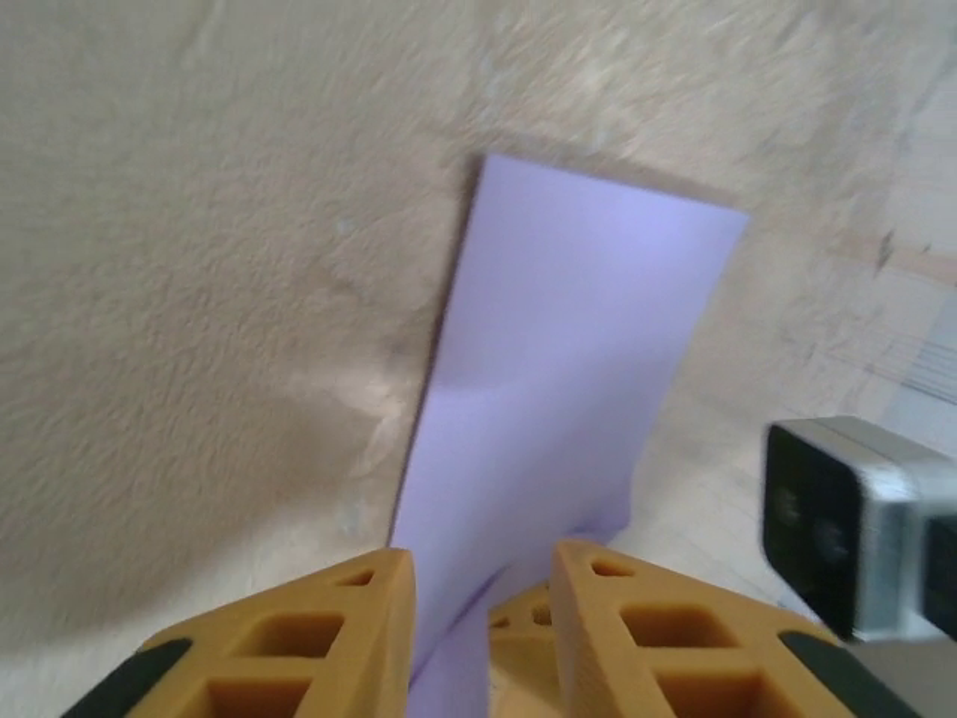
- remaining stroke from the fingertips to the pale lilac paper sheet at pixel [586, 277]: 0.050 m
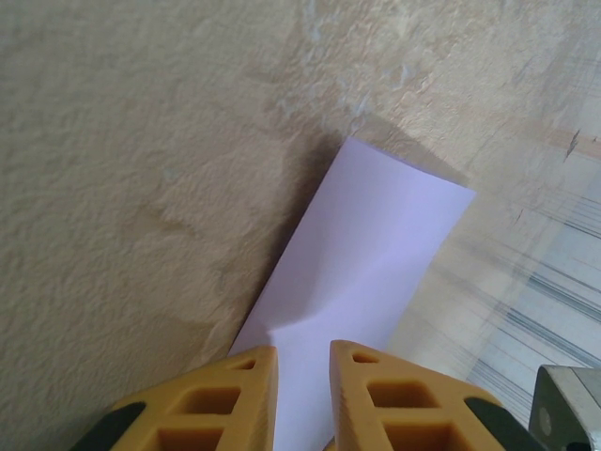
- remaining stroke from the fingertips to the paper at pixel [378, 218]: 0.005 m
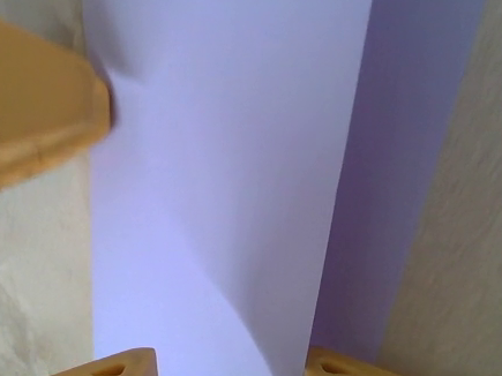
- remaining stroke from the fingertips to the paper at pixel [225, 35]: 0.032 m
